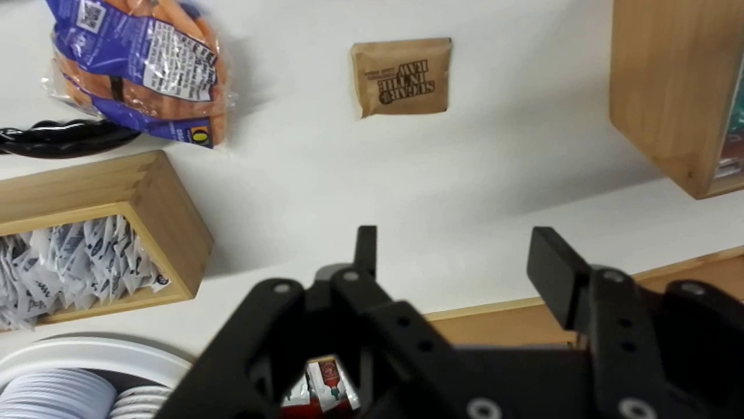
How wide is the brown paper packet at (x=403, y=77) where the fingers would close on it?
6.4 cm.
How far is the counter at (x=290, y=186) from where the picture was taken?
34.1 cm.
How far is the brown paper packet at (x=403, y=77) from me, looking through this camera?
28.6 cm.
